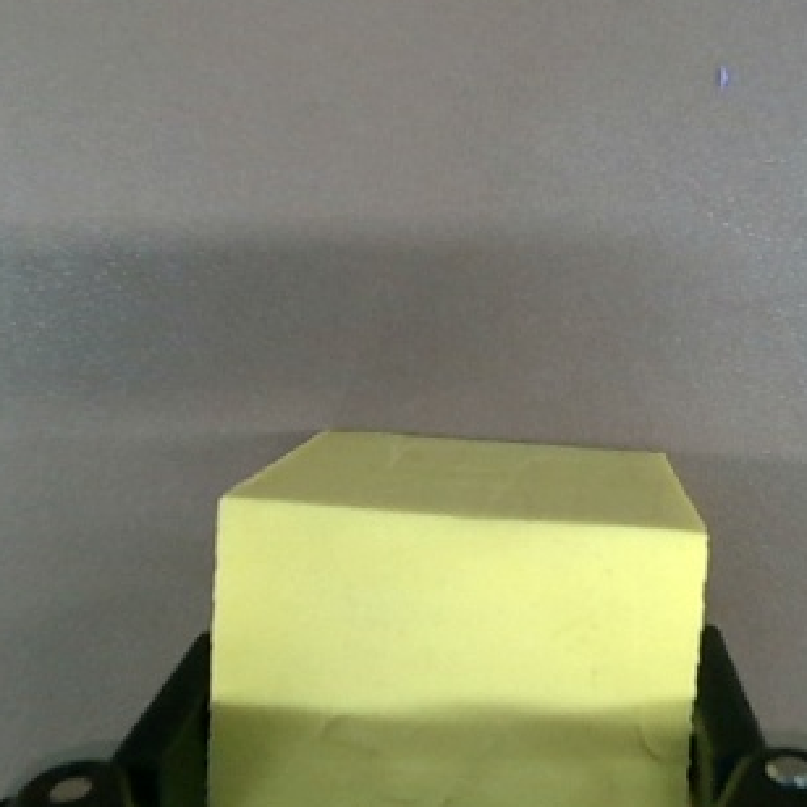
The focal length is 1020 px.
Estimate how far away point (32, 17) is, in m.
0.190
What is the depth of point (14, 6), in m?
0.190
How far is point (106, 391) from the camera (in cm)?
19.1
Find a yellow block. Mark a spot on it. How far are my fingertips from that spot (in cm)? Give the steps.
Where the fingertips would meet: pixel (458, 669), depth ≈ 16.4 cm
Yellow block: pixel (457, 630), depth ≈ 12.8 cm
Forward = object depth - fingertip depth = 12.8 - 16.4 = -3.6 cm
Right of the fingertips ≈ 0.2 cm
Down from the fingertips ≈ -1.8 cm
Straight-line distance = sqrt(forward^2 + right^2 + down^2) = sqrt((-3.6)^2 + 0.2^2 + (-1.8)^2) = 4.0 cm
